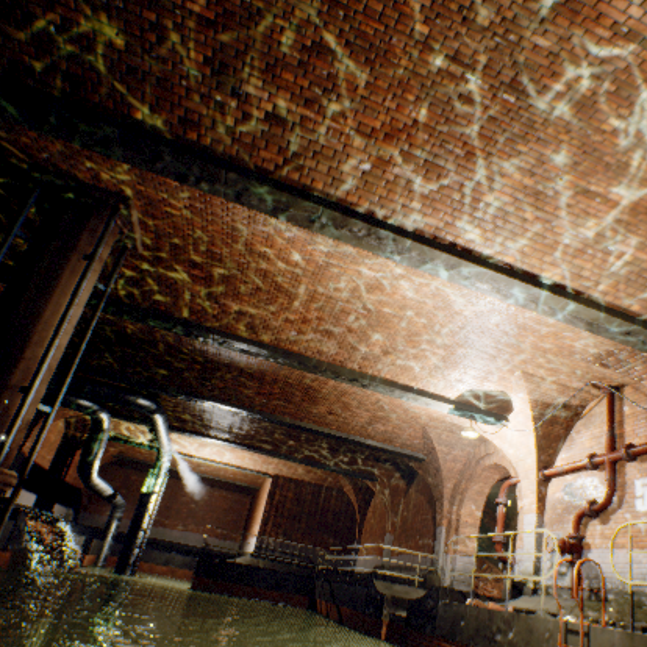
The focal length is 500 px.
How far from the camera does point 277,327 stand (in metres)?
10.7

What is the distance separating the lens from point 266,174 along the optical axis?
6.69 m

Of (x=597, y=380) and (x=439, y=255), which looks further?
(x=597, y=380)

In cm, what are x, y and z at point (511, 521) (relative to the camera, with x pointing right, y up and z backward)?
(804, -845, -1971)

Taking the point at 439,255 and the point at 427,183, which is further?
the point at 439,255

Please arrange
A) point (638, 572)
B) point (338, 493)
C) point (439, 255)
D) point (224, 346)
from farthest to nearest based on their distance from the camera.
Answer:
point (338, 493)
point (224, 346)
point (638, 572)
point (439, 255)

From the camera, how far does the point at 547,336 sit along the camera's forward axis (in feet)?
28.6

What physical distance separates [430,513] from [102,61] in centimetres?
1576

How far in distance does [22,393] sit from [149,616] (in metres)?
26.0

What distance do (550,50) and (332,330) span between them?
6.54m

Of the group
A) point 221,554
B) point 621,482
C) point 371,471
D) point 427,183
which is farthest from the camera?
point 221,554

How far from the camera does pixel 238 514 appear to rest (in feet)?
107

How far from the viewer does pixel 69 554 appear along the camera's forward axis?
64.7 ft

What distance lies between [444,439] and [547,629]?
853cm

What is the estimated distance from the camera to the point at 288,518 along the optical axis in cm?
2367

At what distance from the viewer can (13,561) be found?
45.9ft

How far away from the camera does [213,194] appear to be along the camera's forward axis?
704cm

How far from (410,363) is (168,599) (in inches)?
979

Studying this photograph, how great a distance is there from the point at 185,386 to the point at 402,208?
10489 mm

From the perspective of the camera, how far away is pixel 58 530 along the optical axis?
17.1m

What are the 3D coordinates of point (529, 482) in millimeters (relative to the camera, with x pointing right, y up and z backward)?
(5057, -3911, -11424)

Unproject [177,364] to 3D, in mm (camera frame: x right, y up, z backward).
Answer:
(-3967, -1245, -14337)

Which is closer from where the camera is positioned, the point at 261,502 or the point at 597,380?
the point at 597,380
